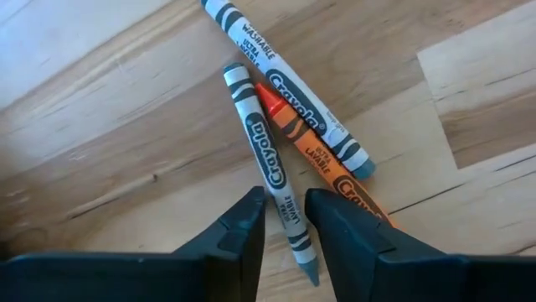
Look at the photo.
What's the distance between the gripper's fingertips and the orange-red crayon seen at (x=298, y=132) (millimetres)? 32
